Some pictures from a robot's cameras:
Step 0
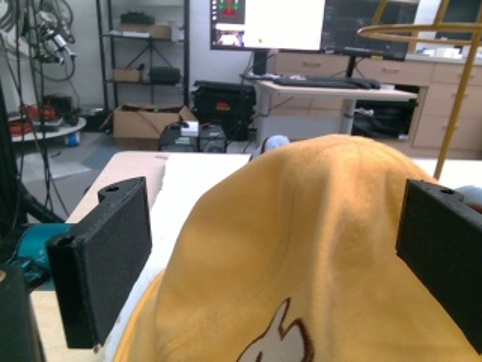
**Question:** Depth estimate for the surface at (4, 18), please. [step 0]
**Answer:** 2.16 m.

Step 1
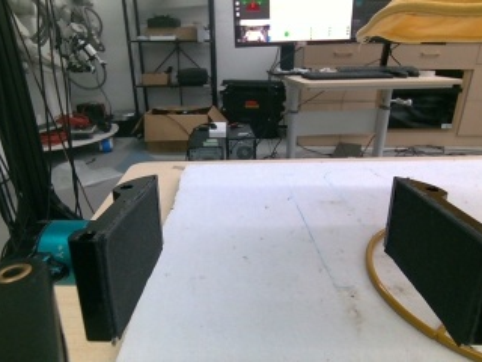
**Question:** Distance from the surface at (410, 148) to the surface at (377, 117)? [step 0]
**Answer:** 0.42 m.

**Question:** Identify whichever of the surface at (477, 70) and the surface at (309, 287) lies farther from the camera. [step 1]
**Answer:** The surface at (477, 70).

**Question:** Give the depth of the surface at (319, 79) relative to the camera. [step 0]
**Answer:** 1.80 m.

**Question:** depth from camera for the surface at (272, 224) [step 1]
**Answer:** 0.31 m.

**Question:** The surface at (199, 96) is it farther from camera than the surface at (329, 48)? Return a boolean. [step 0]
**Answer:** True

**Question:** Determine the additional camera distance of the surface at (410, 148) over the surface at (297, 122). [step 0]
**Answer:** 0.94 m.

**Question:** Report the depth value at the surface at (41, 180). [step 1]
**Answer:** 1.05 m.

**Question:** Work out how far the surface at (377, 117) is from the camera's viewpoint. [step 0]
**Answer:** 2.77 m.

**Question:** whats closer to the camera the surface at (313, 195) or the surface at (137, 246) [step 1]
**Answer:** The surface at (137, 246).

